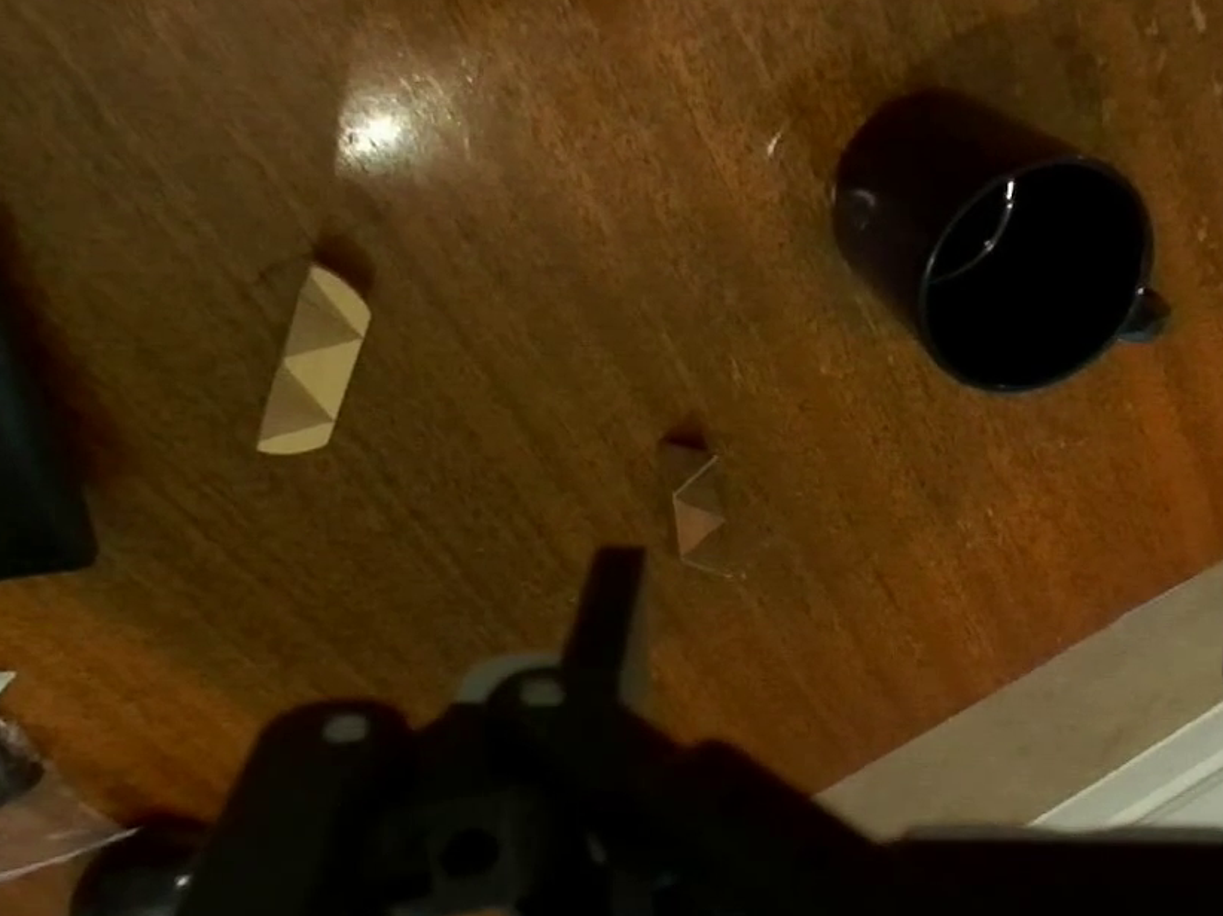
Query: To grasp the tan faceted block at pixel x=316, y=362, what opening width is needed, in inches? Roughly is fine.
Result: 1
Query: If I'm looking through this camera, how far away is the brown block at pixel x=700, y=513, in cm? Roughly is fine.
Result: 46
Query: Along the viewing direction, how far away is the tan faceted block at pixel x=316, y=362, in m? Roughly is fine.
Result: 0.38
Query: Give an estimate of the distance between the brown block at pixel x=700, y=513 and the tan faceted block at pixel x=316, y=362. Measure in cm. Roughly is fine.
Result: 16
